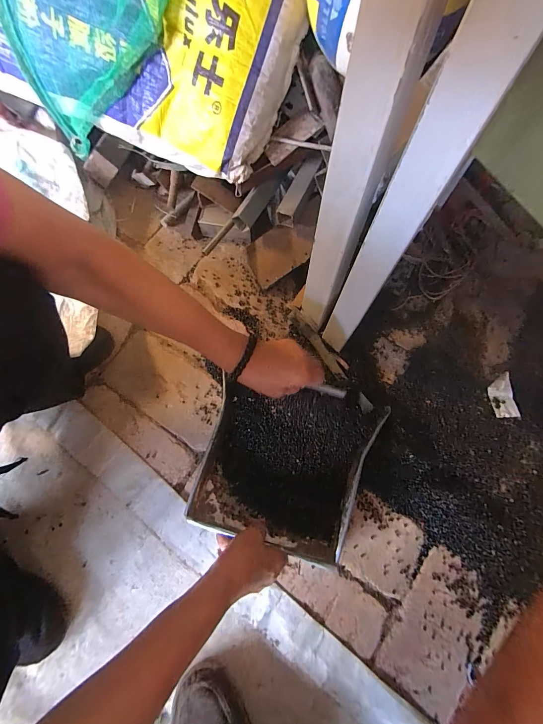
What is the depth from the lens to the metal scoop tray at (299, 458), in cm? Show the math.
Edges: (345, 388), (291, 557)
Physical size parallel to the image plane ≈ 26.3 cm
Apparent size = √((345 - 291)² + (557 - 388)²) = 177 px
Focal length ≈ 320 px
Depth = focal length · physical size / apparent size = 320 · 26.3 / 177 = 47.5 cm
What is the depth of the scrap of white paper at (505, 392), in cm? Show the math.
Edges: (505, 371), (519, 419)
Physical size parallel to the image plane ≈ 8.2 cm
Apparent size = √((519 - 505)² + (419 - 371)²) = 50 px
Depth = focal length · physical size / apparent size = 320 · 8.2 / 50 = 52.5 cm
